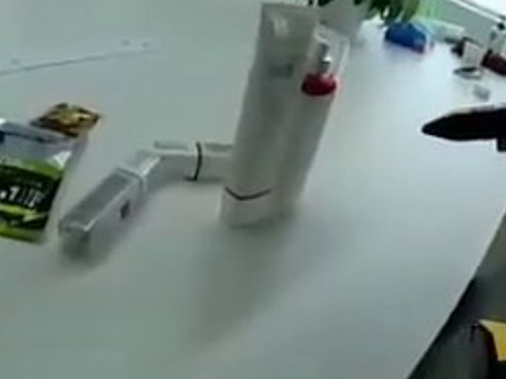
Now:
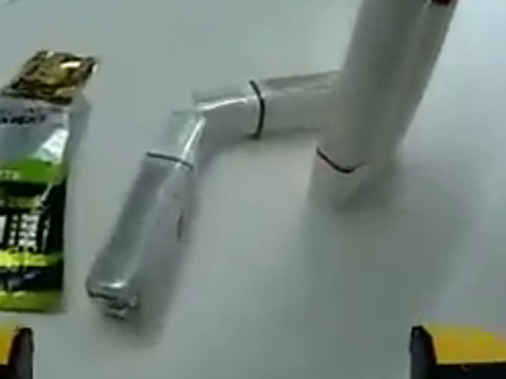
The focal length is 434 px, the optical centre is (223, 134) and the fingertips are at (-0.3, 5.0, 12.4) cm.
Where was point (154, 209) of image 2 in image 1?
[113, 200]
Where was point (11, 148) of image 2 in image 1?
[31, 153]
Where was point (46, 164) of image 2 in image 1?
[52, 167]
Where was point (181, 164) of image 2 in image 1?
[137, 179]
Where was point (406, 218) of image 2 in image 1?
[288, 244]
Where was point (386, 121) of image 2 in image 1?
[267, 168]
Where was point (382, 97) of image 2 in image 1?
[260, 149]
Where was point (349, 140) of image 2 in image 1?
[238, 178]
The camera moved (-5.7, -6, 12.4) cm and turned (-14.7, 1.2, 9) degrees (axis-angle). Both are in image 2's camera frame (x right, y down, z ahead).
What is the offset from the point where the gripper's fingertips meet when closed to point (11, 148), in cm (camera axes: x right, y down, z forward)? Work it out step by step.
In image 1: (31, 153)
Lens distortion: significant, but it mostly cancels in the depth
Without the rotation = (31, 153) rotated by (14.7, -1.2, -9) degrees = (14, 72)
Parallax in y = 72 - 148 = -76 px
Pixels from centre = 72 - 134 = -62 px
Depth = (focal length * move down - pixels from centre * move ahead) / parallax = (434 * (-6) - (-62) * 12.4) / (-76) = (-2604 - (-768.8)) / (-76) = -1835.2 / (-76) = 24.1 cm
Right of the camera ~ -12.9 cm
Down from the camera ~ 0.9 cm
Offset = (right, down, depth) - fingertips = (-12.9, 0.9, 24.1) - (-0.3, 5.0, 12.4) = (-12.6, -4.1, 11.7) cm
Between the fingers? no
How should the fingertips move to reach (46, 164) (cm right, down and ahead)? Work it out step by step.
In image 1: (52, 167)
Lens distortion: significant, but it mostly cancels in the depth
Without the rotation = (52, 167) rotated by (14.7, -1.2, -9) degrees = (39, 83)
Parallax in y = 83 - 164 = -81 px
Pixels from centre = 83 - 134 = -51 px
Depth = (focal length * move down - pixels from centre * move ahead) / parallax = (434 * (-6) - (-51) * 12.4) / (-81) = (-2604 - (-632.4)) / (-81) = -1971.6 / (-81) = 24.3 cm
Right of the camera ~ -10.6 cm
Down from the camera ~ 1.8 cm
Offset = (right, down, depth) - fingertips = (-10.6, 1.8, 24.3) - (-0.3, 5.0, 12.4) = (-10.3, -3.2, 11.9) cm
Between the fingers? no
